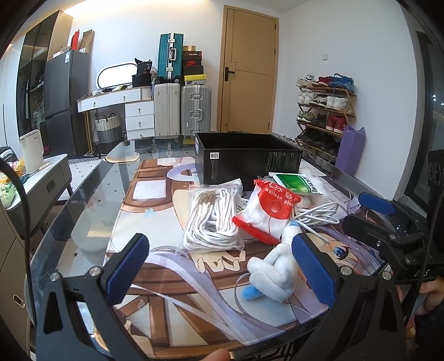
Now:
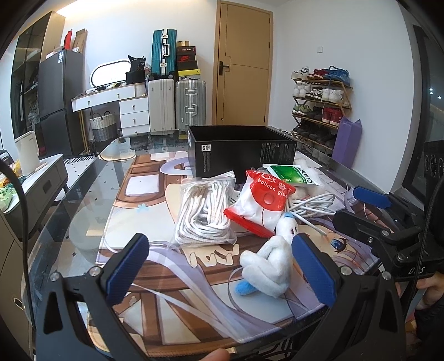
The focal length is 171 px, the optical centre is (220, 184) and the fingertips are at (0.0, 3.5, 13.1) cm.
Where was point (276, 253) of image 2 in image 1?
[282, 259]
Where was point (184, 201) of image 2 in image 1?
[192, 207]
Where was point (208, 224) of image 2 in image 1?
[216, 231]
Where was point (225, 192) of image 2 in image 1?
[233, 200]
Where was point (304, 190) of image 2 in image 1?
[309, 199]
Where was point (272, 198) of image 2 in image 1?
[279, 207]
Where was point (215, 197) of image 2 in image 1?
[223, 205]
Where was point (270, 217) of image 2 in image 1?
[276, 225]
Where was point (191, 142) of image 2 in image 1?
[199, 149]
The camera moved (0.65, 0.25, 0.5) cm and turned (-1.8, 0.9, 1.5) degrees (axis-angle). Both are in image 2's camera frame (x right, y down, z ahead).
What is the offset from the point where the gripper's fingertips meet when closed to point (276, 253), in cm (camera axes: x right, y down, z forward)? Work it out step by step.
In image 1: (282, 259)
Lens distortion: too large to triangulate
Estimated depth: about 12.3 cm
Right of the camera: about 4.4 cm
Down from the camera: about 5.4 cm
Offset = (right, down, depth) - fingertips = (4.4, 5.4, 12.3) - (0.0, 3.5, 13.1) = (4.4, 1.9, -0.8) cm
Between the fingers? maybe
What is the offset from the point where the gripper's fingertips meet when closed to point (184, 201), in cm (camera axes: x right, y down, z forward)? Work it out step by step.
In image 1: (192, 207)
Lens distortion: small
Without the rotation = (192, 207) rotated by (1.8, -0.9, -1.5) degrees = (190, 202)
Parallax in x = 190 - 184 = 6 px, too small to triangulate
Estimated depth: about 18.9 cm
Right of the camera: about -4.2 cm
Down from the camera: about 1.9 cm
Offset = (right, down, depth) - fingertips = (-4.2, 1.9, 18.9) - (0.0, 3.5, 13.1) = (-4.2, -1.6, 5.8) cm
Between the fingers? no
